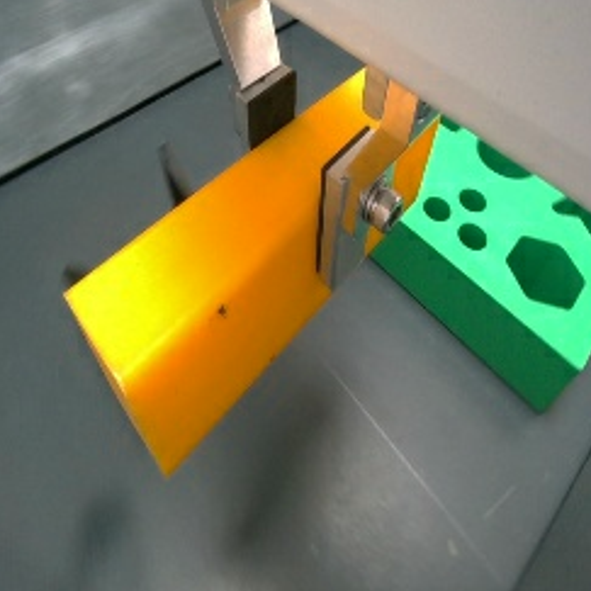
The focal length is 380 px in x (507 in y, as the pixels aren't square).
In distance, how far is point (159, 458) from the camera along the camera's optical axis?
0.429 ft

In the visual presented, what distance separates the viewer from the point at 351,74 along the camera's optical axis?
0.49 metres

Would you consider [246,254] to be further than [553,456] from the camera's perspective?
No

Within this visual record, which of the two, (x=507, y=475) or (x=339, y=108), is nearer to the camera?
(x=339, y=108)

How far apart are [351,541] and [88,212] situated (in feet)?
1.09

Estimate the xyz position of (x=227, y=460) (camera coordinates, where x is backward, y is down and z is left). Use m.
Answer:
(-0.263, 0.087, 0.048)

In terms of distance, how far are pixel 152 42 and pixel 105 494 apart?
0.39m

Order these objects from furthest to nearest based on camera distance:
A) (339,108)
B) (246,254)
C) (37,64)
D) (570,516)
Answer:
(37,64) → (570,516) → (339,108) → (246,254)

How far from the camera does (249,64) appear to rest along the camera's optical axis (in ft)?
0.46

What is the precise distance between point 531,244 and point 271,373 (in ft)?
0.71

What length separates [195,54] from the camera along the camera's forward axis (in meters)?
0.48

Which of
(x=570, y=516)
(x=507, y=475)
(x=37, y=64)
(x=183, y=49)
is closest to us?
(x=570, y=516)

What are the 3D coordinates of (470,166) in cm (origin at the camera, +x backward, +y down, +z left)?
(-33.0, -8.3, -15.1)

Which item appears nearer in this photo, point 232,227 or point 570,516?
point 232,227

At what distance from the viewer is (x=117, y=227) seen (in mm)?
365

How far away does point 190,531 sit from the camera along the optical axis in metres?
0.24

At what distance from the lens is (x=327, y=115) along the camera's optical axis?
158mm

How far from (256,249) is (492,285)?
0.21m

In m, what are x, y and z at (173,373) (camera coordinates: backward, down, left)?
(-0.112, 0.018, 0.036)

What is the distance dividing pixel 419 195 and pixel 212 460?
0.733 ft

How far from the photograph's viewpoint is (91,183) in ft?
1.29

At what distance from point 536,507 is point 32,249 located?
44.3 cm

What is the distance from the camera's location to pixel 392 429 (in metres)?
0.28
